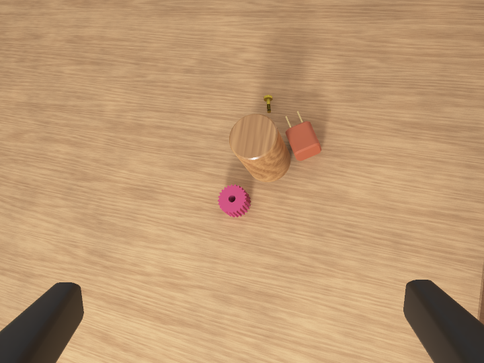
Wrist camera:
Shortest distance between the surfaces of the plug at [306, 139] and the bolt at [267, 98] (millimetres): 22
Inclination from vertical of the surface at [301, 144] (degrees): 90
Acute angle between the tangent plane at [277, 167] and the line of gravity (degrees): 0
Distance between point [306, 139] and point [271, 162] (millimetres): 47
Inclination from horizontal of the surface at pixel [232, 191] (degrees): 0
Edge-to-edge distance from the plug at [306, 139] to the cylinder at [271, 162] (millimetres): 4
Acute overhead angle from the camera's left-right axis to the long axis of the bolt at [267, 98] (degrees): 87
